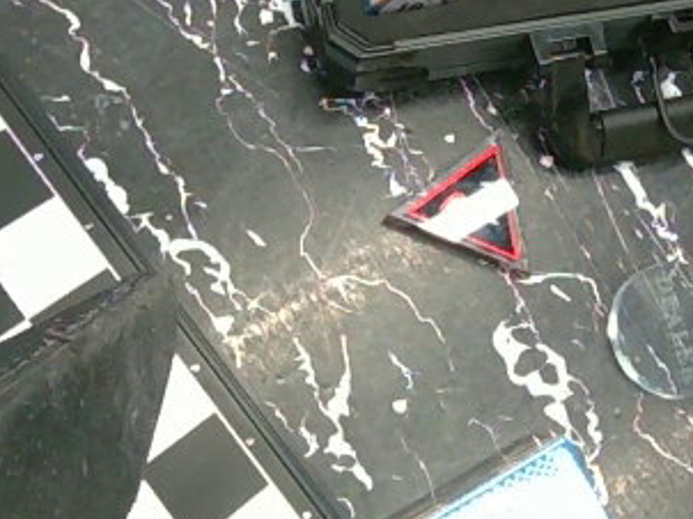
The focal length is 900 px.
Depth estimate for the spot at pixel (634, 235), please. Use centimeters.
42.4

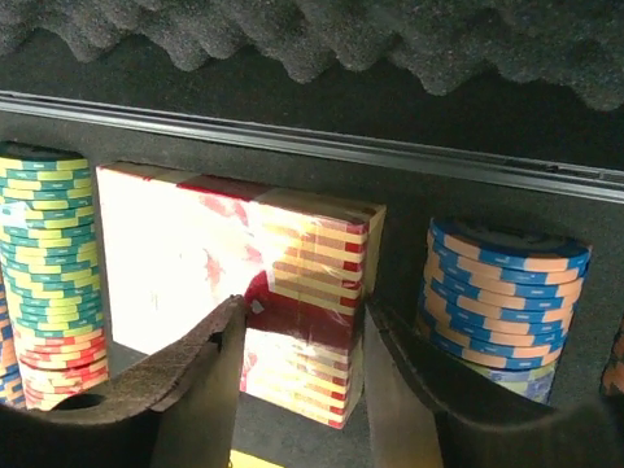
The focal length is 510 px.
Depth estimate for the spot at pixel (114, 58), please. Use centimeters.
14.4

